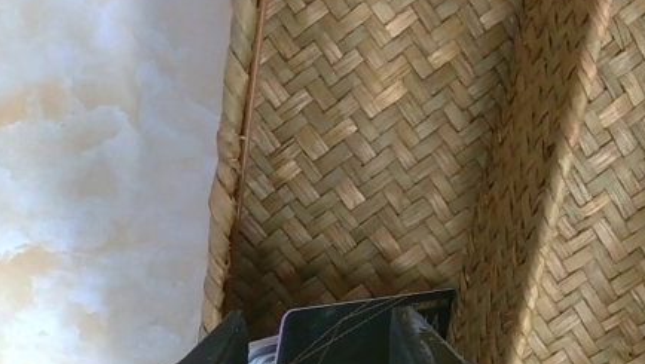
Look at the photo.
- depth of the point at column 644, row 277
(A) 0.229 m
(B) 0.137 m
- A
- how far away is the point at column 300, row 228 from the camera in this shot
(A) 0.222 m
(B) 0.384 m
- A
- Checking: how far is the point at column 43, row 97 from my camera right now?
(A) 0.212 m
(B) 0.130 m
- A
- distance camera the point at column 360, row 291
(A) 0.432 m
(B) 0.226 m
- B
